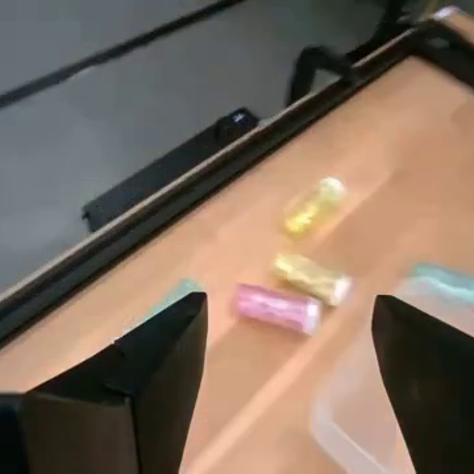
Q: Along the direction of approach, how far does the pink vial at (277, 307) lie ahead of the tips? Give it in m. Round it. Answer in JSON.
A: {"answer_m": 0.19}
